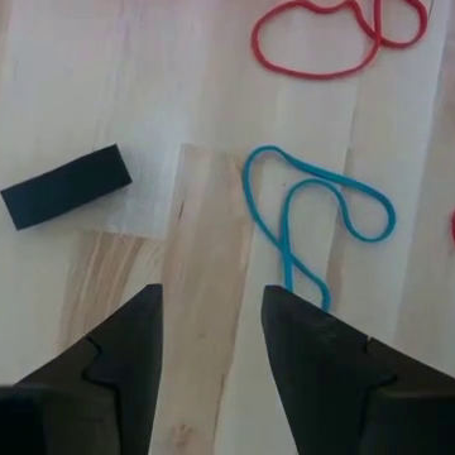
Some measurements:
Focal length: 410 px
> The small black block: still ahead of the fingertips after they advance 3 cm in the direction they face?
Yes.
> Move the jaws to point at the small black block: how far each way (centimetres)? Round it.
Left by 6 cm / up by 1 cm.
